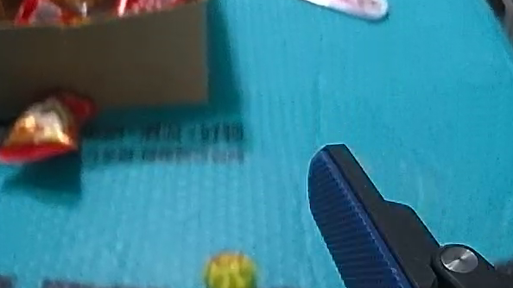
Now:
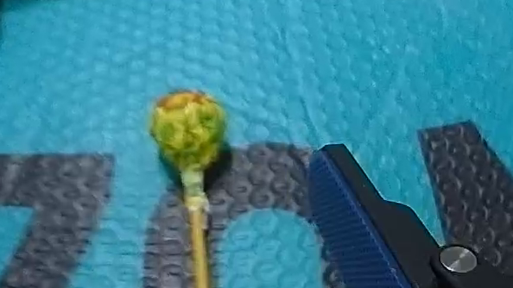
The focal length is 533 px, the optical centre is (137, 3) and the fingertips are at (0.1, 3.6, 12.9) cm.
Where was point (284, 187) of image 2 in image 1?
out of view
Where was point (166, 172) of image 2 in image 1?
out of view
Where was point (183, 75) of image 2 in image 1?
[226, 237]
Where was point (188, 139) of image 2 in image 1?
[231, 287]
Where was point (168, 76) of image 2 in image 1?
[216, 236]
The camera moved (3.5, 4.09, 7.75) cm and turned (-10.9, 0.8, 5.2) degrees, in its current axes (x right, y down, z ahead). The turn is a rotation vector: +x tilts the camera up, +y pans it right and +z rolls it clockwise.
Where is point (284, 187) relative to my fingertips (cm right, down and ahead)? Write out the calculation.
In image 1: out of view, so can't triangulate
Depth by eye ≈ 17.1 cm
Right of the camera ≈ 5.1 cm
Down from the camera ≈ 6.4 cm
From the fingertips = (right, down, depth) - fingertips = (5.1, 6.4, 17.1) - (0.1, 3.6, 12.9) = (5.0, 2.8, 4.2) cm
Would the fingertips close on that exact spot? no
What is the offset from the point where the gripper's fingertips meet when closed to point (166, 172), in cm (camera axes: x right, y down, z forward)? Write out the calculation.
In image 1: out of view, so can't triangulate
Depth by eye ≈ 18.4 cm
Right of the camera ≈ 1.0 cm
Down from the camera ≈ 6.0 cm
From the fingertips = (right, down, depth) - fingertips = (1.0, 6.0, 18.4) - (0.1, 3.6, 12.9) = (0.9, 2.4, 5.5) cm
Would the fingertips close on that exact spot? no
